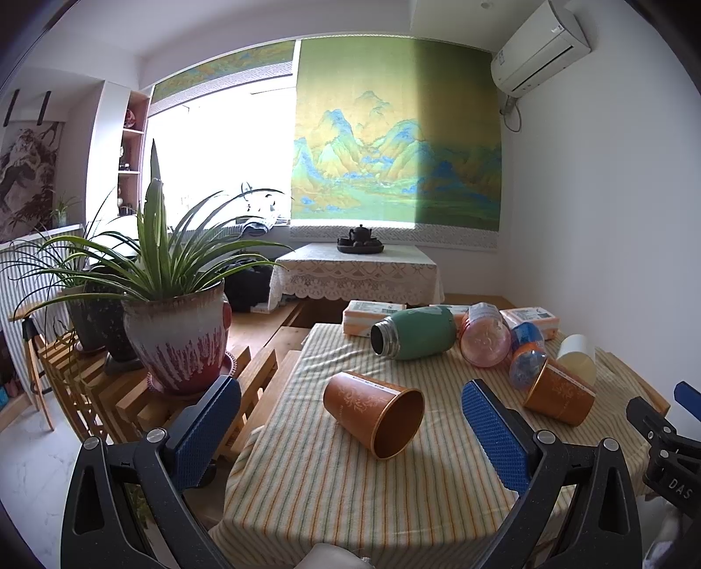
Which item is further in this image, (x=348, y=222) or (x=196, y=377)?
(x=348, y=222)

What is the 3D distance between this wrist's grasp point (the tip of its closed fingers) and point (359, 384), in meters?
0.127

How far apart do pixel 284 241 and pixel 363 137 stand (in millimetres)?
909

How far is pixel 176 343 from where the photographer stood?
263 millimetres

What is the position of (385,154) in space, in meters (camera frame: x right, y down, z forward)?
(0.222, -0.953, 1.599)

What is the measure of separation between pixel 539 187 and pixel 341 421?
1.715 metres

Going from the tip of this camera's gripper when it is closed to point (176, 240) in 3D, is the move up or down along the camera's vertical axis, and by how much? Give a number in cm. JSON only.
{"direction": "up", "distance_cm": 11.5}

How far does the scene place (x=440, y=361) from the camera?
0.403 metres

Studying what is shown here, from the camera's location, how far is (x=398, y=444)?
23.9 centimetres

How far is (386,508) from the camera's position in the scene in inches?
6.71

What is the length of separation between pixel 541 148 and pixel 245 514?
1893 millimetres

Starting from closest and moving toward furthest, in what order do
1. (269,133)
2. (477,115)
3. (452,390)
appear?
(452,390), (477,115), (269,133)

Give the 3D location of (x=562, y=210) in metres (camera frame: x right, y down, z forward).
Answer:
(1.114, -0.468, 1.052)

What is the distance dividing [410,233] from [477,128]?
93.8 centimetres

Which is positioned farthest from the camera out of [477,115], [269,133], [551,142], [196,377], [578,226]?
[269,133]

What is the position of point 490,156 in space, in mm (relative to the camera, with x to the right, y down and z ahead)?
(970, -994, 1517)

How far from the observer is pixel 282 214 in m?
1.875

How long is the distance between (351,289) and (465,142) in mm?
1335

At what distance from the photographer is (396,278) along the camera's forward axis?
3.724 ft

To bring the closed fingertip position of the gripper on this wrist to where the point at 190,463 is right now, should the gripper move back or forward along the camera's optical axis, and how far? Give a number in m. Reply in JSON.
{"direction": "back", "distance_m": 0.070}

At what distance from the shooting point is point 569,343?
30.7 cm

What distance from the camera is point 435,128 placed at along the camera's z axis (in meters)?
1.500

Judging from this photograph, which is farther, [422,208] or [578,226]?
[422,208]

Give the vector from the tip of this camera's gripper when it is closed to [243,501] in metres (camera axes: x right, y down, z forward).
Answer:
(-0.091, 0.136, 0.034)

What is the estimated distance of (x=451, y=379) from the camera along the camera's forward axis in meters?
0.356

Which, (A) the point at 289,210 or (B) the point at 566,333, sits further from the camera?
(A) the point at 289,210

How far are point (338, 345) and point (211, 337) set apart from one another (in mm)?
215
